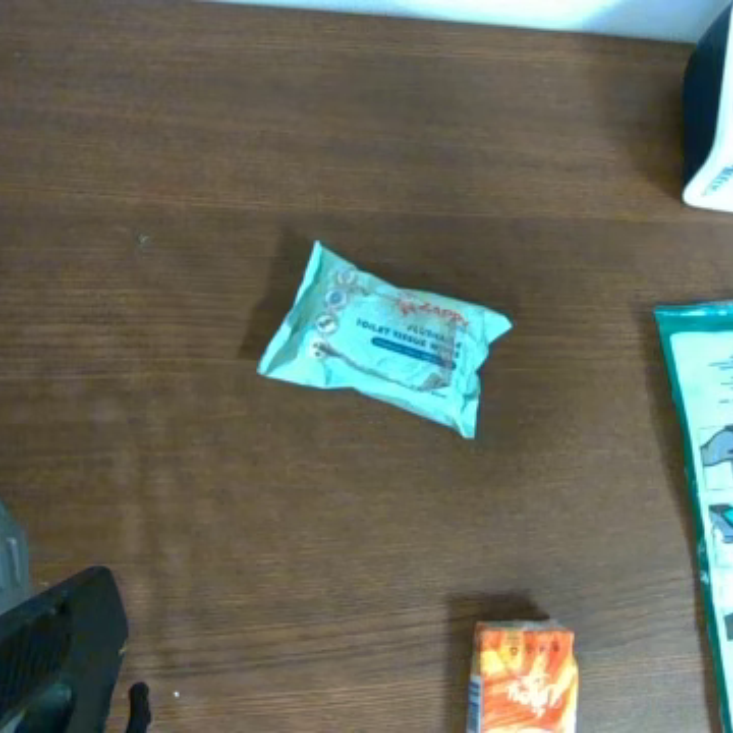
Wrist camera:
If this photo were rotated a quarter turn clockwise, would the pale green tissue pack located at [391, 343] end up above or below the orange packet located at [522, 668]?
above
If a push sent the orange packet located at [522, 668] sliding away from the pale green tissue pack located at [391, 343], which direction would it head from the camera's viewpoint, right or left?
right
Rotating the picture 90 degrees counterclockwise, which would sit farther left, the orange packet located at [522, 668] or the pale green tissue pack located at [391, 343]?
the pale green tissue pack
